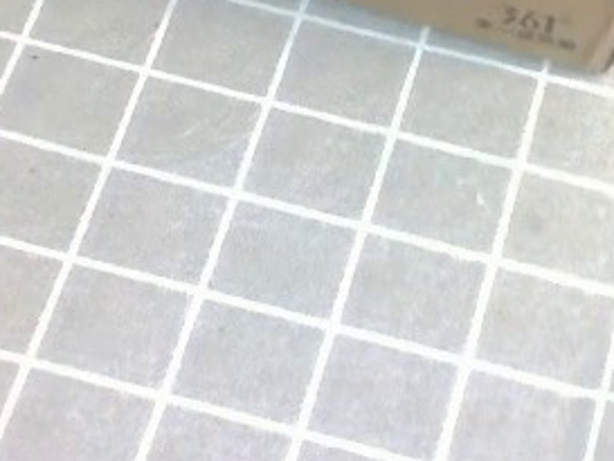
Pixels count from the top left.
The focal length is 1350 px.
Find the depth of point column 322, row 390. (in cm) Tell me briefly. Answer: 46.5 centimetres from the camera.
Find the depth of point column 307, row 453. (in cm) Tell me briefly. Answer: 45.7 centimetres from the camera.
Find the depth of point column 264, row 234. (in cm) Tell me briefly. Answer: 48.8 centimetres from the camera.
